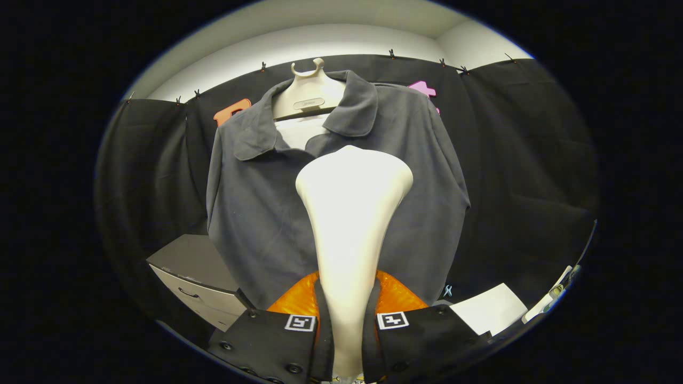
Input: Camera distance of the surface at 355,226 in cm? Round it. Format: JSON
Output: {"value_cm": 12}
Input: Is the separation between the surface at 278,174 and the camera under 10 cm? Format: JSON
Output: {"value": false}
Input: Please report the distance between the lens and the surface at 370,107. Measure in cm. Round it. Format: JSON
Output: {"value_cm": 23}
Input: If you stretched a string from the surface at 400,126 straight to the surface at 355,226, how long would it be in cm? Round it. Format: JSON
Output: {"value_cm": 21}
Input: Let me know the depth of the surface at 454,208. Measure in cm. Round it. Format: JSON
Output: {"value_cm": 25}
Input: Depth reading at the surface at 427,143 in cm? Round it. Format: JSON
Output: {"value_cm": 25}
